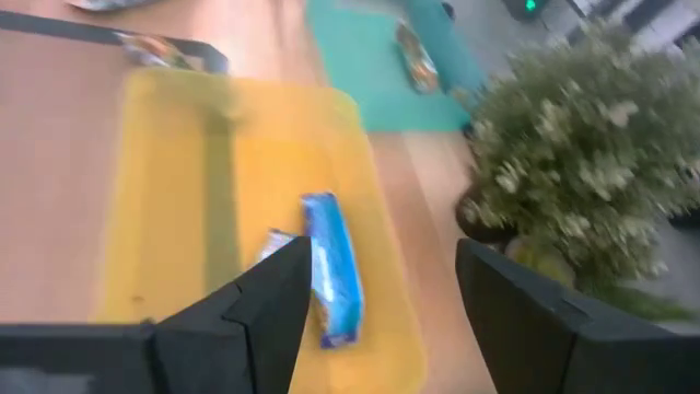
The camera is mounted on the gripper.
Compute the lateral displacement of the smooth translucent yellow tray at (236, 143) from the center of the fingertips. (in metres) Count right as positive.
-0.122
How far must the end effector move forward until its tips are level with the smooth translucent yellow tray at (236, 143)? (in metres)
0.244
